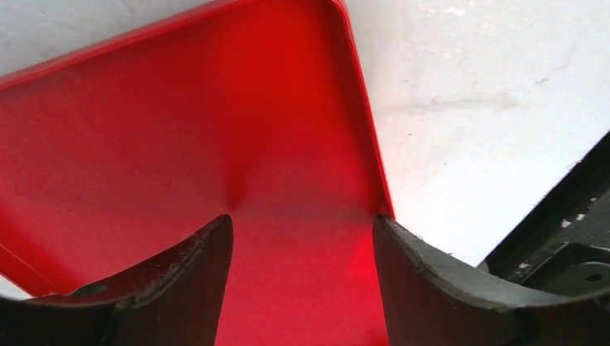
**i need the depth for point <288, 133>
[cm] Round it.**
13 cm

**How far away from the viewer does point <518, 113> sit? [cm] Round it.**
12 cm

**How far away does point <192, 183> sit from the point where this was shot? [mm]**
147 mm

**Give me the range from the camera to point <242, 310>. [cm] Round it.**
21 cm

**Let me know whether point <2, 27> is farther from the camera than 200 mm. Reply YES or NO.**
NO

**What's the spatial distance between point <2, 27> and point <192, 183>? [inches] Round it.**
3 in

